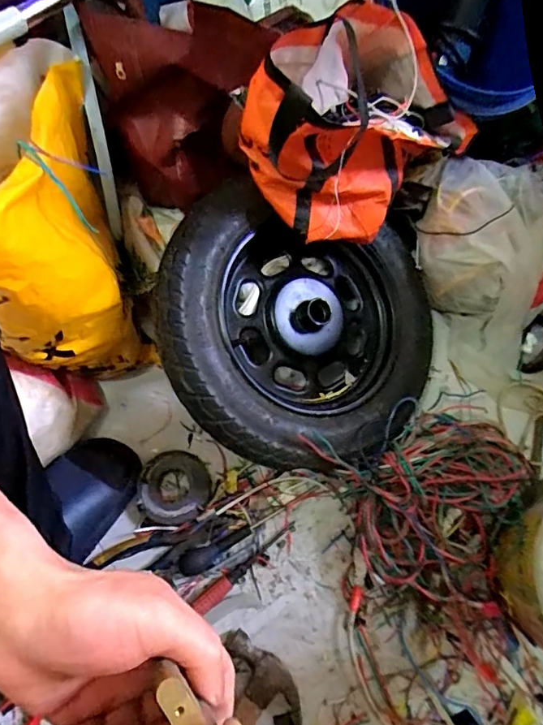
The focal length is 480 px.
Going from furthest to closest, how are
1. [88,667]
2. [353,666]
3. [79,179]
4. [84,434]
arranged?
[84,434], [353,666], [79,179], [88,667]

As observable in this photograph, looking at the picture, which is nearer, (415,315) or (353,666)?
(353,666)

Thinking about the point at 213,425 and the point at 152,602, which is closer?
the point at 152,602

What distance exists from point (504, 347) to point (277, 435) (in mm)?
374

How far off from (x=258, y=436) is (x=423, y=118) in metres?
0.442

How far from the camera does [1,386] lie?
342 mm

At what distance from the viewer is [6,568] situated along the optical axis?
0.227 metres

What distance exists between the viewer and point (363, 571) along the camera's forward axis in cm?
62.7

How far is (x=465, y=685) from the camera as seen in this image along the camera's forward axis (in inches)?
23.92

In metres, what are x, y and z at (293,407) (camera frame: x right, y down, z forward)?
(0.027, 0.056, 0.603)

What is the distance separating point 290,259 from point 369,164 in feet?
0.529

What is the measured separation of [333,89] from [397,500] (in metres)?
0.491

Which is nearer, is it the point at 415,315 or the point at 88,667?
the point at 88,667

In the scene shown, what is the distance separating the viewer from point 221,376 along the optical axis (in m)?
0.551

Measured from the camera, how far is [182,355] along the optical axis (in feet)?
1.757

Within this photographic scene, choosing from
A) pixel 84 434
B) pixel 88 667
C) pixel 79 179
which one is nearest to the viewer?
pixel 88 667

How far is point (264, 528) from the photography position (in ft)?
2.159

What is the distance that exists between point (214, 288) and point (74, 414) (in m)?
0.269

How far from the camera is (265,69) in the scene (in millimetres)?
446

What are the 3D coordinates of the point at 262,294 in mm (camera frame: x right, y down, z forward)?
(-12, -88, 621)

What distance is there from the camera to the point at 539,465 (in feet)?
2.221

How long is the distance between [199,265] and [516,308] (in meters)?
0.444

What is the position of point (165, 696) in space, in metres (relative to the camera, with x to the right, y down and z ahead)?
(-0.048, 0.151, 0.218)
